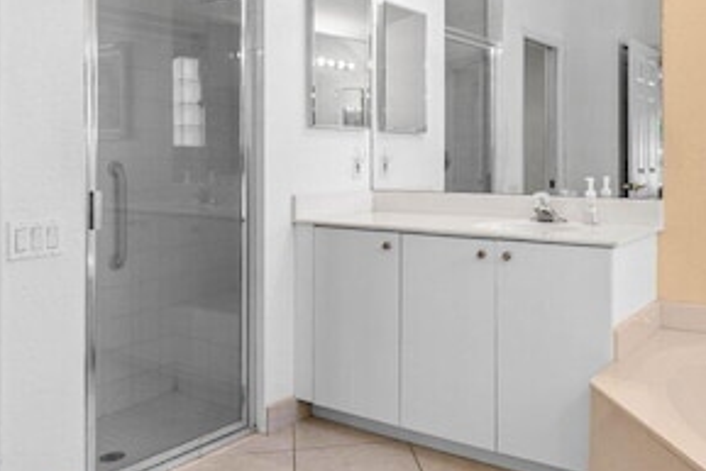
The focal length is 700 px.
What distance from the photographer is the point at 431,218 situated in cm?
302

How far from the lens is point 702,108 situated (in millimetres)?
2525

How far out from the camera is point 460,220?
9.64 feet

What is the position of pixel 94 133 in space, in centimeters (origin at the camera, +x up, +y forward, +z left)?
(34, 231, 81)

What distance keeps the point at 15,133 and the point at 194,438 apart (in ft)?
4.35

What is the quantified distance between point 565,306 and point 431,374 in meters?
0.59

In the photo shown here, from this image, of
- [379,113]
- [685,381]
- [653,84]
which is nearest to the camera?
[685,381]

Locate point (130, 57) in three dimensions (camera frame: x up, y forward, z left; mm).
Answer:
(625, 2458, 753)

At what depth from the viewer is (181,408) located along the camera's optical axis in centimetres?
283

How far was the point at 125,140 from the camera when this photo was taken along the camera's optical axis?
2466 mm

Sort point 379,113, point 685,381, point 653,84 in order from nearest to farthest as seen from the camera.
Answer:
point 685,381
point 653,84
point 379,113

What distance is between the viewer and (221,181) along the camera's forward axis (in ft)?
9.23

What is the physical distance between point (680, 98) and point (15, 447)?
250 centimetres

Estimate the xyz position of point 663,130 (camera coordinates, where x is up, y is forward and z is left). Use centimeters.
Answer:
(41, 260, -122)

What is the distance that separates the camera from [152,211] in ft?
8.62

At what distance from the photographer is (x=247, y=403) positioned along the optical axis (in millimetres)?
2935

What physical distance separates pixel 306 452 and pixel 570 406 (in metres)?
1.02

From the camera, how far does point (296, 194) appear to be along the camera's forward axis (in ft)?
9.66

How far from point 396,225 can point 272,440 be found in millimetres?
970

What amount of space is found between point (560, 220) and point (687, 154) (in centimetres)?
55

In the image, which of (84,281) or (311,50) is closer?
(84,281)

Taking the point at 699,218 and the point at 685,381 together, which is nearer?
the point at 685,381
